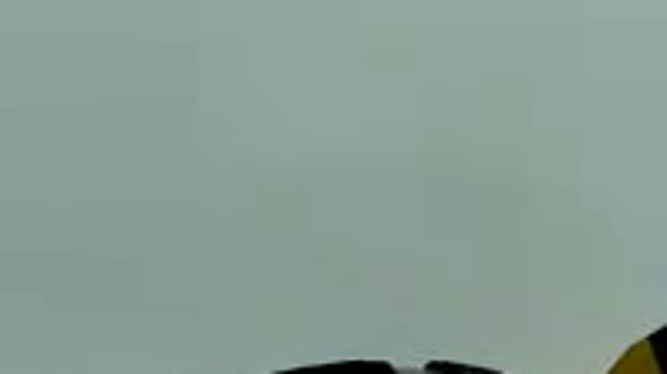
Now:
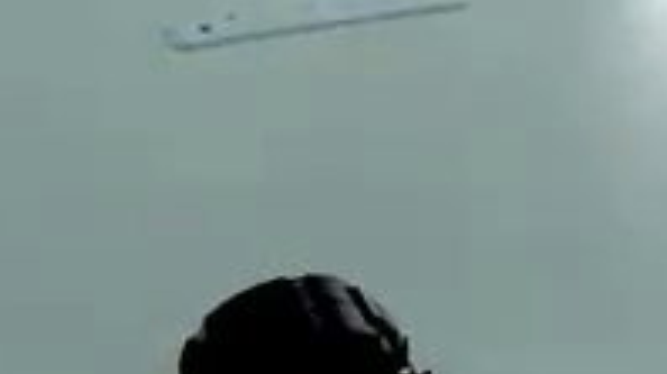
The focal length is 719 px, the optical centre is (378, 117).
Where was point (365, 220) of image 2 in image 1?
[523, 210]
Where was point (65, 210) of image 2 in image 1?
[46, 88]
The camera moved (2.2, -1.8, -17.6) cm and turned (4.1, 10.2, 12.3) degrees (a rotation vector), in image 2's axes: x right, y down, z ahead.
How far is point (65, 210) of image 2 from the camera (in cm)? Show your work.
In image 1: (46, 88)
Lens distortion: too large to triangulate
Depth ≈ 40.0 cm
